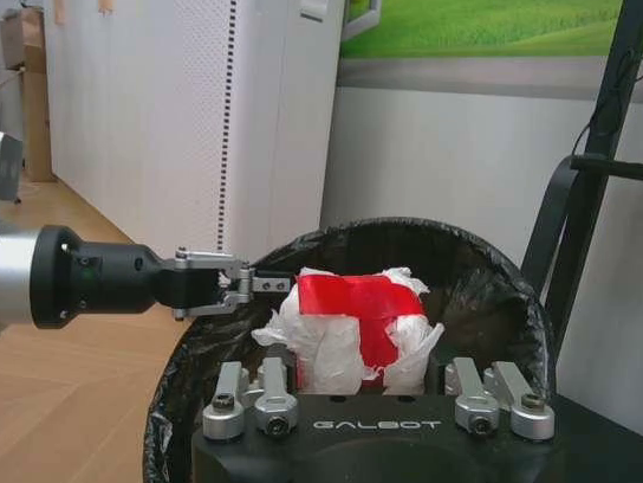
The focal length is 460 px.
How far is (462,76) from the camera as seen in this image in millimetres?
1152

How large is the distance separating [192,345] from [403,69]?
1.170 meters

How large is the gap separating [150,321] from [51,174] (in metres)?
2.007

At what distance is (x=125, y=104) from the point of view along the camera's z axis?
162.2 centimetres

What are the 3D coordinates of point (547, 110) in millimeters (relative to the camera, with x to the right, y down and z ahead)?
(495, -286, 993)

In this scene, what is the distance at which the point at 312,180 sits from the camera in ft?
3.949

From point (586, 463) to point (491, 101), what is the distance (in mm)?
794

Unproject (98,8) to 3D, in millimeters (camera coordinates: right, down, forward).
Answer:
(-822, -859, 1739)

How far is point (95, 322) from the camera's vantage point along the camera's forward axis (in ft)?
4.167

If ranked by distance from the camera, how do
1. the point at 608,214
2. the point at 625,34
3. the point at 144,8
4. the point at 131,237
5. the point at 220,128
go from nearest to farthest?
the point at 625,34 → the point at 608,214 → the point at 220,128 → the point at 144,8 → the point at 131,237

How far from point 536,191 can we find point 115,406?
1024mm

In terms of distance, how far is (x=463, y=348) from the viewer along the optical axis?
0.937 ft

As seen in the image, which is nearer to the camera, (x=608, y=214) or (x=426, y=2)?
(x=608, y=214)

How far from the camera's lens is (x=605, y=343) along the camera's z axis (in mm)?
938

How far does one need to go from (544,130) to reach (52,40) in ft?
8.232

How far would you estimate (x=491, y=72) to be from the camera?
109.2 centimetres

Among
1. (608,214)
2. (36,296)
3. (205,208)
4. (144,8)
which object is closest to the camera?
(36,296)

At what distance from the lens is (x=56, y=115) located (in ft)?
8.249

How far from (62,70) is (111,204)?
0.957 m

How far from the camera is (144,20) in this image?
1.409m

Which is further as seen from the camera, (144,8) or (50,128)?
(50,128)

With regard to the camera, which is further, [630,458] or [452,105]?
[452,105]

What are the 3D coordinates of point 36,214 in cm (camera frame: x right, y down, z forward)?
(-131.4, -12.2, 216.7)
